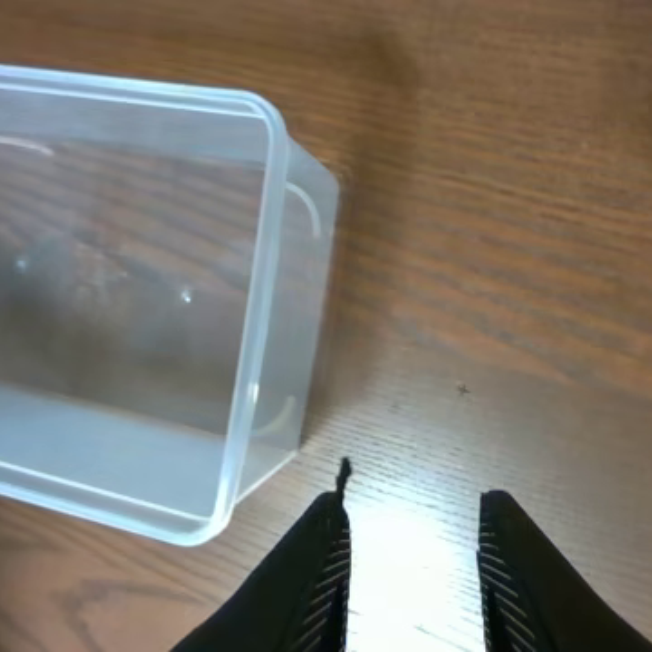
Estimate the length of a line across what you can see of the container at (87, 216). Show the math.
Actual span ≈ 18.2 cm
Edge pixels: (46, 506), (92, 77)
Apparent span = √((92 - 46)² + (506 - 77)²) = 431 px
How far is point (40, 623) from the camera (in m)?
0.379
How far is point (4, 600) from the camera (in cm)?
38.5
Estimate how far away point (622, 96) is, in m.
0.289
